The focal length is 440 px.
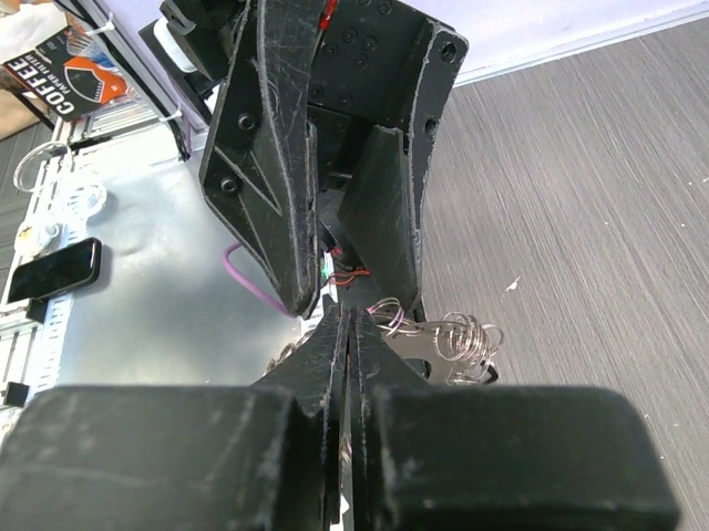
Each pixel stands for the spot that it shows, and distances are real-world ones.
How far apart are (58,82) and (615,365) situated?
926 millimetres

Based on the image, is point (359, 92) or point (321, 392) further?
point (359, 92)

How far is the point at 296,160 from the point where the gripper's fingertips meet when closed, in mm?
58

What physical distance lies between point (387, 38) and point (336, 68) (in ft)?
0.08

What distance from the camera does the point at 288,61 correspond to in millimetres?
151

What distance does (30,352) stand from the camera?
22.86 inches

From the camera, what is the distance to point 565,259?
18.30 inches

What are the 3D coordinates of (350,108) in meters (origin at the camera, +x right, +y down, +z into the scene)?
(-0.003, -0.070, 0.195)

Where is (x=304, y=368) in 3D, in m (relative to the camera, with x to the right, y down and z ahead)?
(-0.011, 0.022, 0.090)

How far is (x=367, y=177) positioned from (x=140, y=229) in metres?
0.54

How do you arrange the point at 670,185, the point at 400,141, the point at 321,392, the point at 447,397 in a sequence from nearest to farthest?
the point at 447,397
the point at 321,392
the point at 400,141
the point at 670,185

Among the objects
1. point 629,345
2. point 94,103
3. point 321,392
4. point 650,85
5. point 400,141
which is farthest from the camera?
point 94,103

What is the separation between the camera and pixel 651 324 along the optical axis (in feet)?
1.36

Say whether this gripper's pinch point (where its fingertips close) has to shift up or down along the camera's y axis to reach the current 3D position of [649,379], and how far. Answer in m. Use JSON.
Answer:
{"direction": "down", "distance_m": 0.088}

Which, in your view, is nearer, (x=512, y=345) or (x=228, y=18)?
(x=228, y=18)

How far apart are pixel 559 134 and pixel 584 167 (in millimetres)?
58

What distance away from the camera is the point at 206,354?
0.52 meters

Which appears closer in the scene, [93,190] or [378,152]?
[378,152]

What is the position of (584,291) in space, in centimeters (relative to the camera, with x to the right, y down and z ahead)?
(23.6, 2.7, 44.5)

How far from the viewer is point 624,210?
0.47 meters

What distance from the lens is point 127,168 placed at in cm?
70.5

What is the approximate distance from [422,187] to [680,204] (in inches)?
16.77

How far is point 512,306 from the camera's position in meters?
0.46

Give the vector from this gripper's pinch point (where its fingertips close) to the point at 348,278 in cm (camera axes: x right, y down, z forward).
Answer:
(-0.6, -0.3, 35.8)

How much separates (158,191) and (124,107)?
246 mm

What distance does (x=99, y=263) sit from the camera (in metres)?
0.62

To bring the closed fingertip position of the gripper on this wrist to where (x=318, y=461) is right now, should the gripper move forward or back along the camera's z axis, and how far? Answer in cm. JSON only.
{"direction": "back", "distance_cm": 9.5}
